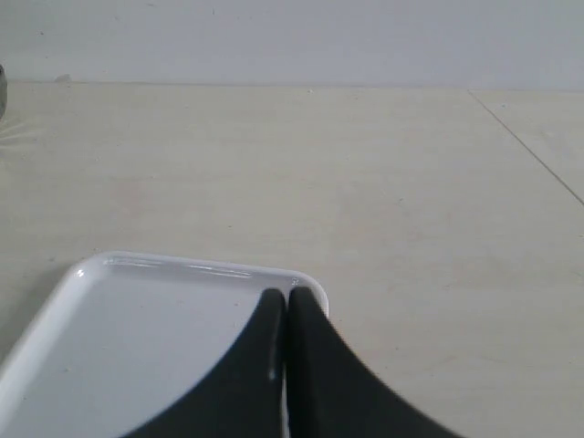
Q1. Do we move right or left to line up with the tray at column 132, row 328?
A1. It's left for the tray at column 132, row 328.

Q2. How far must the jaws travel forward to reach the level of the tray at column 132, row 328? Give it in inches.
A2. 6.4 in in the pointing direction.

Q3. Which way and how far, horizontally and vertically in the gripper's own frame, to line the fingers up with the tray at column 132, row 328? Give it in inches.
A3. You'd move 4.2 in to the left and 4.8 in down.

